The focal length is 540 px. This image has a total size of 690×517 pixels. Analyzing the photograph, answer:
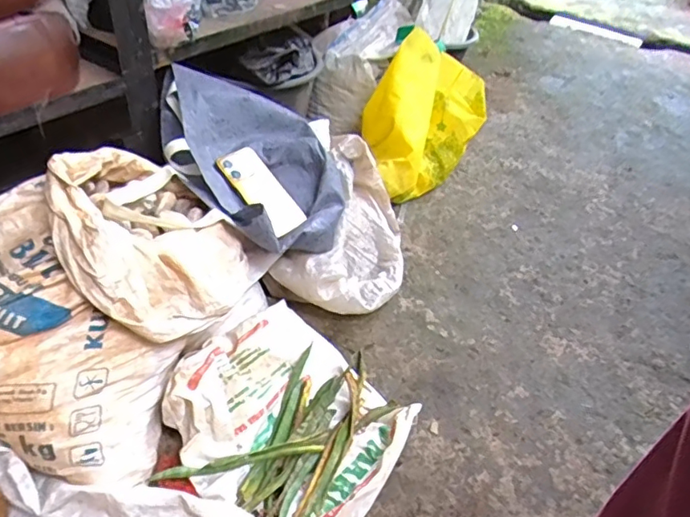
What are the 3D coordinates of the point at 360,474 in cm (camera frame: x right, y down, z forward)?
(2.0, 27.9, 69.6)

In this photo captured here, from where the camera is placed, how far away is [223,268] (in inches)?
28.62

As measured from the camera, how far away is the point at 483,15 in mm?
1883

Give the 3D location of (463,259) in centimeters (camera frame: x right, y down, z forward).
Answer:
(22.8, 0.2, 103.4)

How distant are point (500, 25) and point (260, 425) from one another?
1.602 m

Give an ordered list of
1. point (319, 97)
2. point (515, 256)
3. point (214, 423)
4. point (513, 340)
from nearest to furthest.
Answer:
1. point (214, 423)
2. point (513, 340)
3. point (515, 256)
4. point (319, 97)

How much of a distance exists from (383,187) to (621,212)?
1.774 feet

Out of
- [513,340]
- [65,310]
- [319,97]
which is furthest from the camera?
[319,97]

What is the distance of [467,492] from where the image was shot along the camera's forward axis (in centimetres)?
71.1

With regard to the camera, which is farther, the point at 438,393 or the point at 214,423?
the point at 438,393

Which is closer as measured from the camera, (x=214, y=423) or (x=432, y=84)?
(x=214, y=423)

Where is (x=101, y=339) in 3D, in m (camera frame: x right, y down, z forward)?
(-0.285, 0.095, 0.628)

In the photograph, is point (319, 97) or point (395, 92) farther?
point (319, 97)

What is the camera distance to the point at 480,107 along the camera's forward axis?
3.664 feet

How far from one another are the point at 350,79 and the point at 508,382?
0.722 metres

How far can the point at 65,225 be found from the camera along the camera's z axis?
0.616 metres

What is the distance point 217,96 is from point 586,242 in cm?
77.1

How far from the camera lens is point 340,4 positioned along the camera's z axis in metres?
1.177

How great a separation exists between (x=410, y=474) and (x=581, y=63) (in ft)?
4.707

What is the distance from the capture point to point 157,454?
2.274 ft

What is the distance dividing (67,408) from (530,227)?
89.2 centimetres

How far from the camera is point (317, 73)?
1.182m

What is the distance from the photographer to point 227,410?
0.709 meters
